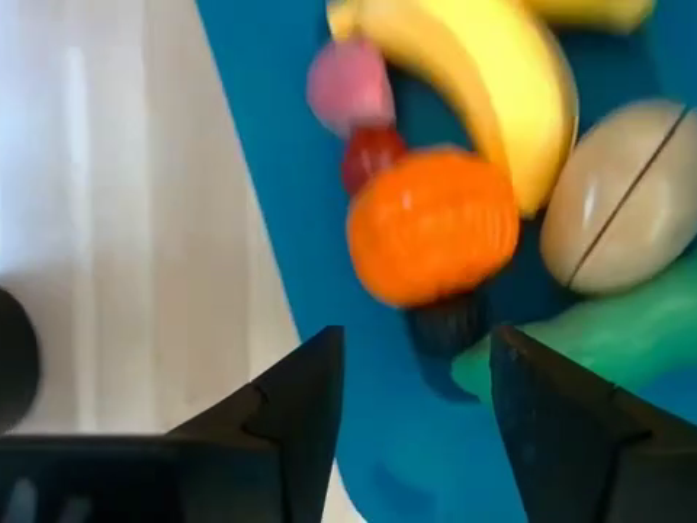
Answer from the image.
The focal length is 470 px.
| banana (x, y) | column 497, row 66 |
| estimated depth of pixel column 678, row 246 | 11.0 centimetres |
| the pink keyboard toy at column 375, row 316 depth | no pink keyboard toy visible |
